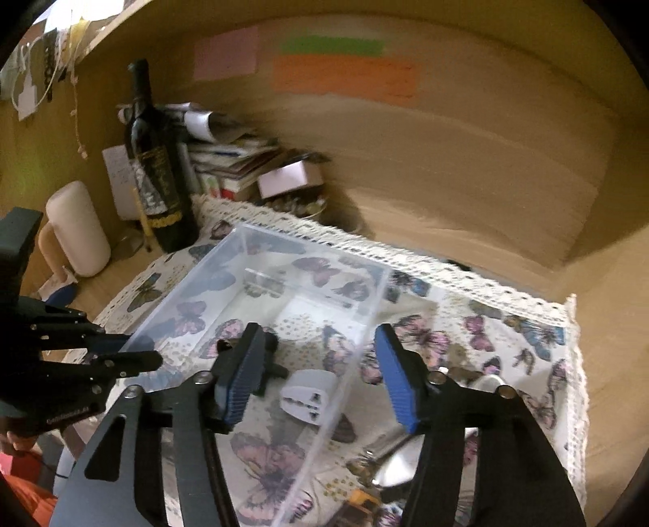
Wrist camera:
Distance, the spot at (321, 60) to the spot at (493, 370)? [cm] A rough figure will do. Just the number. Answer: 44
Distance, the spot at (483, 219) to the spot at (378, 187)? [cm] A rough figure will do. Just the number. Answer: 17
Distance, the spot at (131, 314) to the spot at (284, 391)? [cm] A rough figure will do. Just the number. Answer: 22
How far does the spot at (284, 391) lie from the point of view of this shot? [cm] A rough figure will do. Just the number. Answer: 17
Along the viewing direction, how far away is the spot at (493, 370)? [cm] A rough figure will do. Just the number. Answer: 21
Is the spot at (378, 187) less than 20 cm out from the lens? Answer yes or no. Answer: no
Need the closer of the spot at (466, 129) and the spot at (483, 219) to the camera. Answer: spot at (466, 129)
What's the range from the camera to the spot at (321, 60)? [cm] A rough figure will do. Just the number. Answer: 25
